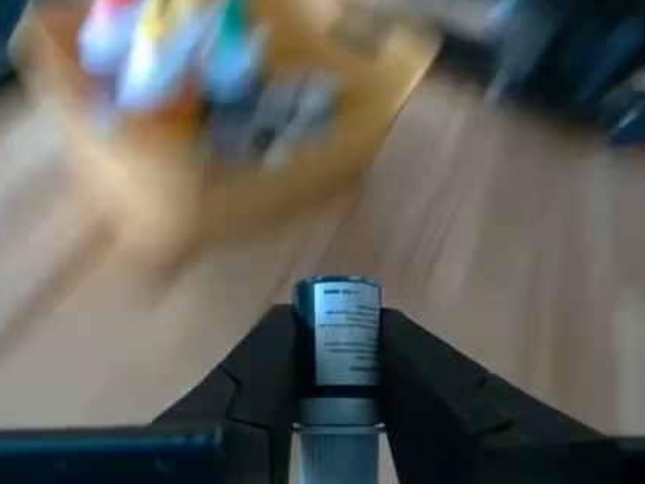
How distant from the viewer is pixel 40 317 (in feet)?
0.704

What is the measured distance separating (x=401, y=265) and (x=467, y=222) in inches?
2.42

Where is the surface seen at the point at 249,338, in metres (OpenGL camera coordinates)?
(-0.013, -0.017, -0.087)

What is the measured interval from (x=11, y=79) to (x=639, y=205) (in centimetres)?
43.6

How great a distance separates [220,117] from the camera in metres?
0.239

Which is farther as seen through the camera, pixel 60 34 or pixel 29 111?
pixel 29 111

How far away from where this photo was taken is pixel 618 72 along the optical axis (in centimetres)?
39.2

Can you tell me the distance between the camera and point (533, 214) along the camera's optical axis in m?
0.324

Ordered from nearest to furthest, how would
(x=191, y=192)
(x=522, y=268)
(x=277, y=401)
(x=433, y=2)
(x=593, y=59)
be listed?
(x=277, y=401) → (x=191, y=192) → (x=522, y=268) → (x=593, y=59) → (x=433, y=2)

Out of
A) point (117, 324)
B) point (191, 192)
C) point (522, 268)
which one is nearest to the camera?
point (117, 324)

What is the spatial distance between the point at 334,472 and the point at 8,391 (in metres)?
0.166

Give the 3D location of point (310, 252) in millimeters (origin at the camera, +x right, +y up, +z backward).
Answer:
(-6, -6, -268)

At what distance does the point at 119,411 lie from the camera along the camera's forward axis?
194 millimetres

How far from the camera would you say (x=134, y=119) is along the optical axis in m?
0.217

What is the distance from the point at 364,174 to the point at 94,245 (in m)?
0.167

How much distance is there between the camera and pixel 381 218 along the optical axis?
0.296 metres

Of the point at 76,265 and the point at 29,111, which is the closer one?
the point at 76,265

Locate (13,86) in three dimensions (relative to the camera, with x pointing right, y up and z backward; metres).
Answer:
(-0.204, 0.102, -0.319)

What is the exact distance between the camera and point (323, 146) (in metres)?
0.280

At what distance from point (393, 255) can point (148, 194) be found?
0.135 m

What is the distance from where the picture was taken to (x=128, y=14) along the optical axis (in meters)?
0.209

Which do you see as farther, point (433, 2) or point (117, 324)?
point (433, 2)

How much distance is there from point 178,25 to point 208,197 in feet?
0.273
